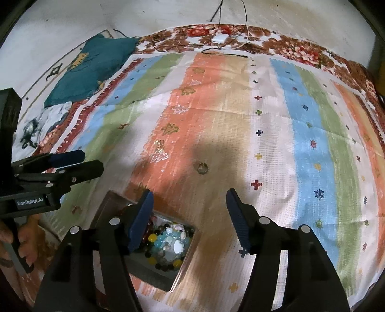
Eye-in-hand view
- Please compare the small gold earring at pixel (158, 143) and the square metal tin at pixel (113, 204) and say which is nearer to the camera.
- The square metal tin.
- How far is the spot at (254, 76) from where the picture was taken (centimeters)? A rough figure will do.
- 41 centimeters.
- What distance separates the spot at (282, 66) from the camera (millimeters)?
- 431 millimeters.
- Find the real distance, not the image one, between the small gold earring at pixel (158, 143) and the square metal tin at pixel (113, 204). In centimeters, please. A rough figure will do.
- 16 centimeters.
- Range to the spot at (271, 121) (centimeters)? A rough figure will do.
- 29 centimeters.
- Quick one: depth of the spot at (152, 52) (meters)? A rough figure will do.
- 0.64 meters.
